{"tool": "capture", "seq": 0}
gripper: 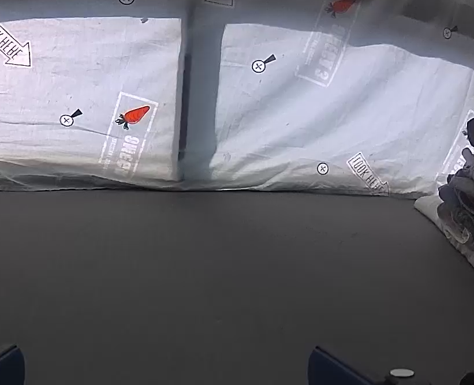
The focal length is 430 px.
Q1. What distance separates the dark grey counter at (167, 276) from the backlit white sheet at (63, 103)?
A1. 45.2 centimetres

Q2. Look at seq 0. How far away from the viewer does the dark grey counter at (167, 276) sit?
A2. 61.4 centimetres

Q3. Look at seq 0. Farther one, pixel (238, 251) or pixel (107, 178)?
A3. pixel (107, 178)

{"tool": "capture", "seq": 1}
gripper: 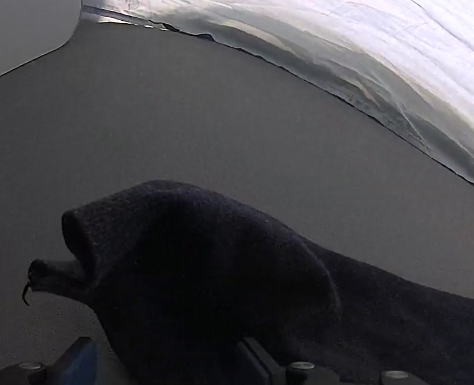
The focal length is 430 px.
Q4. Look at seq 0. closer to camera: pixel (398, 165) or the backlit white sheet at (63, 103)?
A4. the backlit white sheet at (63, 103)

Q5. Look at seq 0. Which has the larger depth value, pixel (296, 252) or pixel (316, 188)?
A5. pixel (316, 188)

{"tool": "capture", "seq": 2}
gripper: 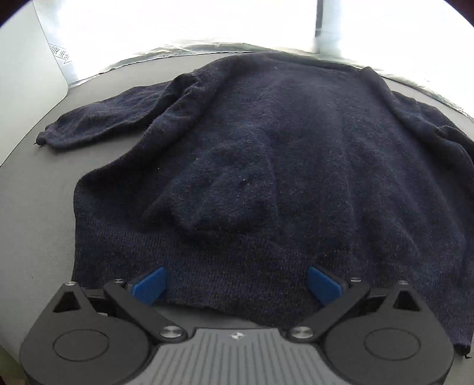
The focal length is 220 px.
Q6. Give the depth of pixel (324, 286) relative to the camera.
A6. 11.4 centimetres

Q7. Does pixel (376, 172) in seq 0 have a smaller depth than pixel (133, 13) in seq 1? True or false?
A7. false

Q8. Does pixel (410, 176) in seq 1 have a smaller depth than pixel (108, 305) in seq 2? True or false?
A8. false

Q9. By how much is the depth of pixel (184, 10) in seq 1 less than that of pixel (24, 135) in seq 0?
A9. 27.5 centimetres

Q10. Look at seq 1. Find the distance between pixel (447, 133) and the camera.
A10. 50.4 centimetres

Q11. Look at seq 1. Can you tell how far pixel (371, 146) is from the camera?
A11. 45.9 centimetres

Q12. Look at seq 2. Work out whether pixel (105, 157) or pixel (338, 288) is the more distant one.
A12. pixel (105, 157)

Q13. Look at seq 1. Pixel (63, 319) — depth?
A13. 22.8 centimetres

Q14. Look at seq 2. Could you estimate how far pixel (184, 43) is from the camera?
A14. 50.5 centimetres

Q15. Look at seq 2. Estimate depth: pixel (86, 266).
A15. 14.2 centimetres

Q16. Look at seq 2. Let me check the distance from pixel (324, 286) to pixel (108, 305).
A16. 11.3 centimetres

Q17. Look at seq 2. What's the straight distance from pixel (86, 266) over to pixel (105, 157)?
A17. 19.3 centimetres

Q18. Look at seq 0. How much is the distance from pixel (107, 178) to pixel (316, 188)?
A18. 47.7 centimetres

